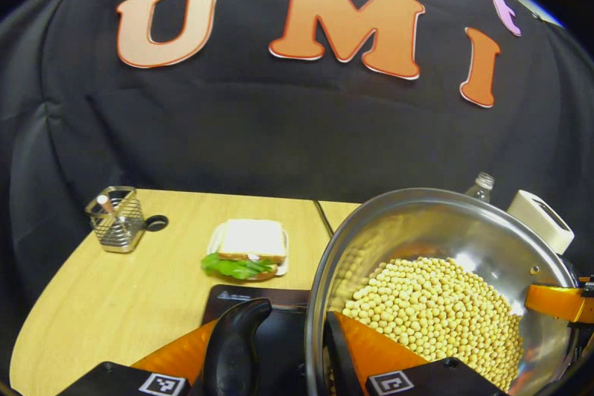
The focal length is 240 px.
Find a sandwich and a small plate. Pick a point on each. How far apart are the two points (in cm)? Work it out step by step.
Sandwich: pixel (247, 257), depth ≈ 37.9 cm
Small plate: pixel (285, 264), depth ≈ 41.2 cm
Offset across the image ≈ 6.5 cm
Depth offset = 41.2 − 37.9 = 3.3 cm
Straight-line distance = √(offset across the image² + depth offset²) = √(6.5² + 3.3²) = 7.3 cm
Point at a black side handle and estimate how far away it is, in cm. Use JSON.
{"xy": [231, 367], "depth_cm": 7.5}
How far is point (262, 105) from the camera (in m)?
0.500
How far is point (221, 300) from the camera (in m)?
0.293
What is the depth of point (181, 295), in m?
0.342
